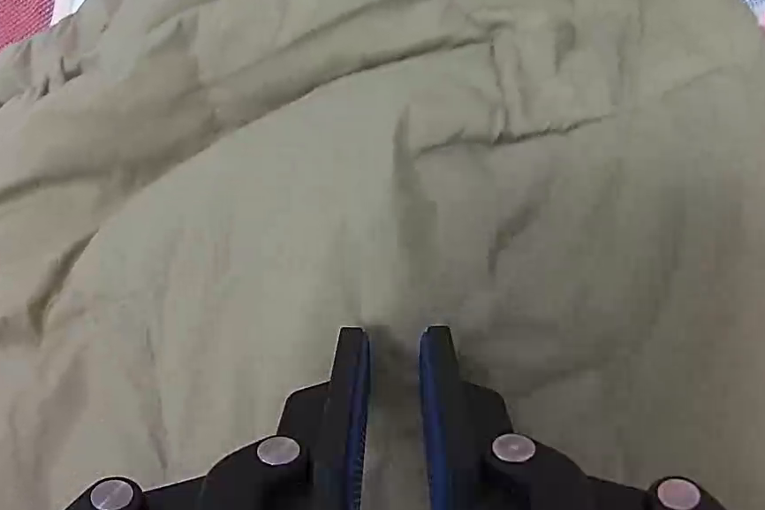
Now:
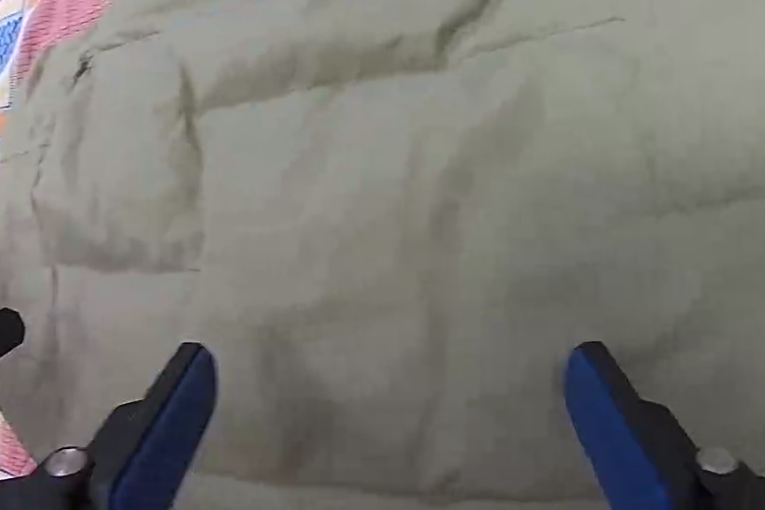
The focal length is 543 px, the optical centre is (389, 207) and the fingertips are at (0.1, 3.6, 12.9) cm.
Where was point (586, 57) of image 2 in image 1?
[115, 330]
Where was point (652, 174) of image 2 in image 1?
[152, 438]
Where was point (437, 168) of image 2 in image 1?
[30, 429]
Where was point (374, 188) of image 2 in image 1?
[0, 442]
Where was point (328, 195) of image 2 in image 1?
out of view
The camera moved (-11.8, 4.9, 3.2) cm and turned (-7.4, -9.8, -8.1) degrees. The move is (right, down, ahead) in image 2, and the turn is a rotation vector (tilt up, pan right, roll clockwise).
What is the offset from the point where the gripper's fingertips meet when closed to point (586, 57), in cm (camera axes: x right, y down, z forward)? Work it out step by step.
Same point in image 1: (115, 330)
Lens distortion: too large to triangulate
Depth by eye: about 13.9 cm
Right of the camera: about 5.4 cm
Down from the camera: about -4.1 cm
From the fingertips = (right, down, depth) - fingertips = (5.4, -4.1, 13.9) - (0.1, 3.6, 12.9) = (5.3, -7.7, 1.0) cm
Is that point where the fingertips would close? no
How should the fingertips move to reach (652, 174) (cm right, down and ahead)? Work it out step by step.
Same point in image 1: (152, 438)
Lens distortion: too large to triangulate
Depth by eye: about 12.6 cm
Right of the camera: about 6.7 cm
Down from the camera: about -0.8 cm
From the fingertips = (right, down, depth) - fingertips = (6.7, -0.8, 12.6) - (0.1, 3.6, 12.9) = (6.6, -4.4, -0.3) cm
Is that point where the fingertips would close? no
